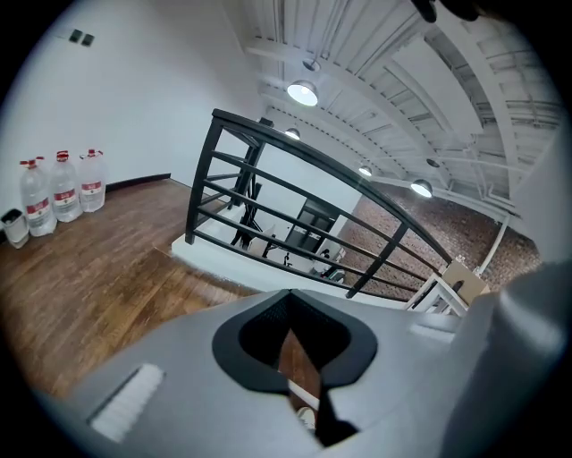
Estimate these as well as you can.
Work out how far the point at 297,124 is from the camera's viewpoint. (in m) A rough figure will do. It's about 4.89m away.
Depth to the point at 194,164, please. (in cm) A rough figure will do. It's roughly 238cm from the lens.
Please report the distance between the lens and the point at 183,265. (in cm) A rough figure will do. It's about 78cm away.
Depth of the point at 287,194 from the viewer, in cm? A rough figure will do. Depth: 576cm.
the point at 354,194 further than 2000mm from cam Yes.
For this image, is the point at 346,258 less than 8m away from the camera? Yes.
